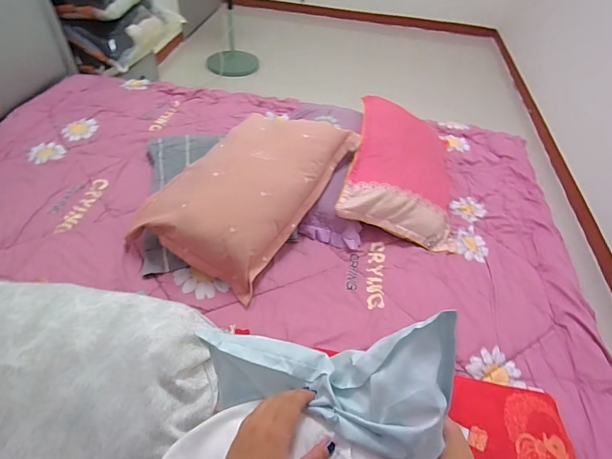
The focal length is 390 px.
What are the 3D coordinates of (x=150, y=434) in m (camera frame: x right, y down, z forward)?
(-0.243, 0.320, 0.606)

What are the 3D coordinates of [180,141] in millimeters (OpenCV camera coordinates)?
(-452, -317, 1396)

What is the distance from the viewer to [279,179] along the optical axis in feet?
3.515

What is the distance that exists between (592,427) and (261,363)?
2.625ft

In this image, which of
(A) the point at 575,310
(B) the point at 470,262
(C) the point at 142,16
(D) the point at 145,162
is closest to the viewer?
(A) the point at 575,310

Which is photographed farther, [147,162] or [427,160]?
[147,162]

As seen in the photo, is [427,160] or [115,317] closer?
[115,317]

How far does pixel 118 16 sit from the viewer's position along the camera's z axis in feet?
5.825

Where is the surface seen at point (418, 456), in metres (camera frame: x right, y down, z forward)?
(0.107, 0.217, 0.371)

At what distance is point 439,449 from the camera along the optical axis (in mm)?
385

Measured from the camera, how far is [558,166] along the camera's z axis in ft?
7.301

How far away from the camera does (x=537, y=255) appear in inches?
46.16

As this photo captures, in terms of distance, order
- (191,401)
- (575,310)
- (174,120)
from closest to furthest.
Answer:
(191,401) → (575,310) → (174,120)

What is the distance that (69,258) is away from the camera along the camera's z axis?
1052 millimetres

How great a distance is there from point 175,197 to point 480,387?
0.896 metres

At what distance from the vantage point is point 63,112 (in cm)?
153.6

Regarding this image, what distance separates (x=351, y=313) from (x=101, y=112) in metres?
1.294

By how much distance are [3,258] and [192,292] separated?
52.2 centimetres

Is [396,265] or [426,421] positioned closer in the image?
[426,421]

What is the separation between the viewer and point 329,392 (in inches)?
16.49

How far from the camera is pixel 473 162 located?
4.990 feet

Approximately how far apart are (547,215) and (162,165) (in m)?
1.287

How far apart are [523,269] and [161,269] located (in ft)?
3.388
